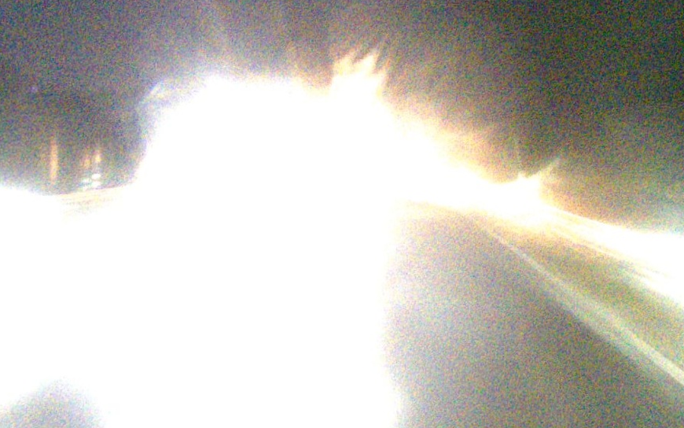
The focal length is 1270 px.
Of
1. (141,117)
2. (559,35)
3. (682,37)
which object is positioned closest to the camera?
(682,37)

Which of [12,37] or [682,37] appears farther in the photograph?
[682,37]

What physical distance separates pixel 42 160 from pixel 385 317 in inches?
579

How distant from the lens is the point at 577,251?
1847cm

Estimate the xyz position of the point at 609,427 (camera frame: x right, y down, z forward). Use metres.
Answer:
(1.56, 1.19, 7.38)

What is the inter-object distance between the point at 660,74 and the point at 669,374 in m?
21.5

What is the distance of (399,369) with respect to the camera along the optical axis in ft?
31.4

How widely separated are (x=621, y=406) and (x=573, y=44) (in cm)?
5907

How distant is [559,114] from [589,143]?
10.3 metres

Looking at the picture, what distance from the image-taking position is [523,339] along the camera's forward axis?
10.8 m

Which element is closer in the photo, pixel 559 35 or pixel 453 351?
pixel 453 351

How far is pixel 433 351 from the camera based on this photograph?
10341 mm

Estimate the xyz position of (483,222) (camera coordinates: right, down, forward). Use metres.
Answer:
(3.41, 0.20, 30.40)

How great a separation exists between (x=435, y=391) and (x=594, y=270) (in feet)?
26.6

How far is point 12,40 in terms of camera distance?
20.3 meters

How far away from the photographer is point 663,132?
109 ft

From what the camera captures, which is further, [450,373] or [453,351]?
[453,351]

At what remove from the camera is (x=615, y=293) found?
543 inches

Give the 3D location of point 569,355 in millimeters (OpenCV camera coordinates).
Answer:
(1810, 1070, 10018)

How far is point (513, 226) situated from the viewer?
26324 millimetres

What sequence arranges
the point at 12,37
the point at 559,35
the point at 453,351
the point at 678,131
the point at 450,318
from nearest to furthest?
1. the point at 453,351
2. the point at 450,318
3. the point at 12,37
4. the point at 678,131
5. the point at 559,35

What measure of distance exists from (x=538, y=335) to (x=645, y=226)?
10409mm

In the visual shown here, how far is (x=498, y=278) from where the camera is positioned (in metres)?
16.4
